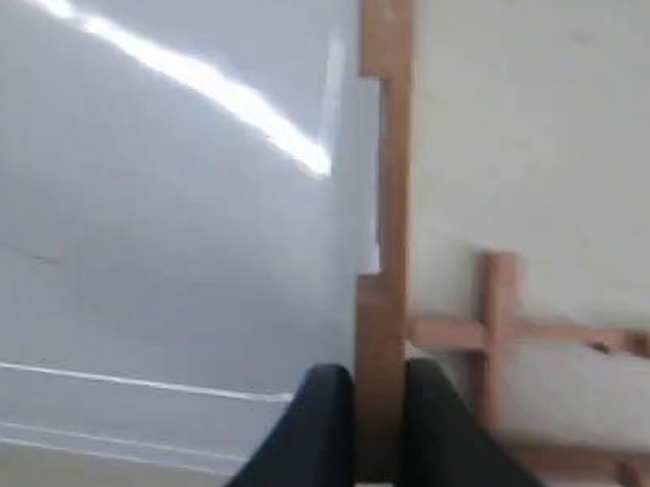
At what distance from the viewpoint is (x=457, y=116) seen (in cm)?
21.3

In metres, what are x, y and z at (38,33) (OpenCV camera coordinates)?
(-0.077, -0.056, 0.217)

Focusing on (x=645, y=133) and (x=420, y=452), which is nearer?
(x=420, y=452)

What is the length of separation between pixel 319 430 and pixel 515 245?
0.435ft

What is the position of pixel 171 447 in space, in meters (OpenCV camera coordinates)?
(-0.041, 0.054, 0.214)

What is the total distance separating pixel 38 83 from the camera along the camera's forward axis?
217mm

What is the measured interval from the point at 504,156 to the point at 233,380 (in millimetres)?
94

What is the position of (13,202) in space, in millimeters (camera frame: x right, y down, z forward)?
(-84, -11, 218)

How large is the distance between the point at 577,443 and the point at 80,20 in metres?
0.18

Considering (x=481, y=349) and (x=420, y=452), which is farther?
(x=481, y=349)

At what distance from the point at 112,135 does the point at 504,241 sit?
10.9 centimetres

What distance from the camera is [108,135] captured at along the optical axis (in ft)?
0.71

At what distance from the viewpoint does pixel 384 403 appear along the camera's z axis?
4.04 inches

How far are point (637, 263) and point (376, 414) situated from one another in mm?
136

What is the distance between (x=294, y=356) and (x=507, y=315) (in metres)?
0.06

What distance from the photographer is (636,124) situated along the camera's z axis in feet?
0.69

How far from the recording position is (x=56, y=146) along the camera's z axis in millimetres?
218

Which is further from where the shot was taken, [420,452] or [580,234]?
[580,234]

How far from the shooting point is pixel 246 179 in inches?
8.45

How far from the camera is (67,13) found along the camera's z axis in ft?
0.71

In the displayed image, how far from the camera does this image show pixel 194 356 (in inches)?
8.54
